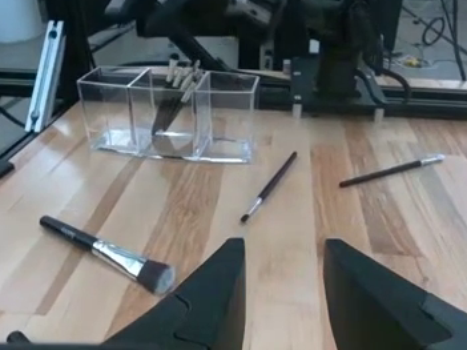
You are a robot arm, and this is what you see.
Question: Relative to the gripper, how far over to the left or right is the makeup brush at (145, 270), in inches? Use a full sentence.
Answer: The off-center distance of the makeup brush at (145, 270) from the gripper centerline is 3.1in left.

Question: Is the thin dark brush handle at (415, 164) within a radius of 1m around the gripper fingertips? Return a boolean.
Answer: true

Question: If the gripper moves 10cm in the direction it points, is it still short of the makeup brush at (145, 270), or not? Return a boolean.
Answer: true

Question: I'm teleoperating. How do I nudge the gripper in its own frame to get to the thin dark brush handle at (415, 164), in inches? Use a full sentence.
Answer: Using the gripper's own axes, the move from the fingertips to the thin dark brush handle at (415, 164) is 6.7in right, 3.5in down and 13.3in forward.

